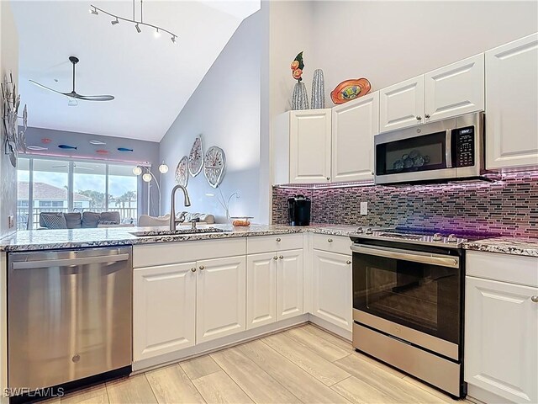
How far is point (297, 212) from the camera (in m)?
3.092
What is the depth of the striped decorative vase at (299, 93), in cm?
313.5
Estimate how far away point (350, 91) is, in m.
2.865
